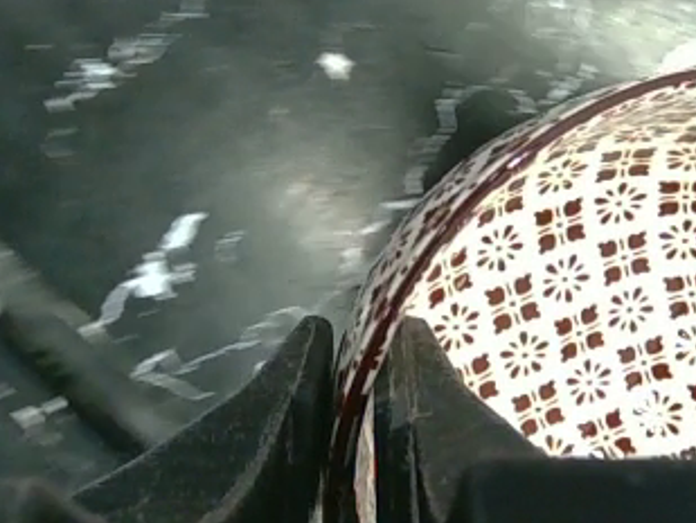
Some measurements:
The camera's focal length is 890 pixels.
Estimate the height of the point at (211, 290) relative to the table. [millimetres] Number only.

0

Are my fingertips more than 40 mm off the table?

Yep.

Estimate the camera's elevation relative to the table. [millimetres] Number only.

220

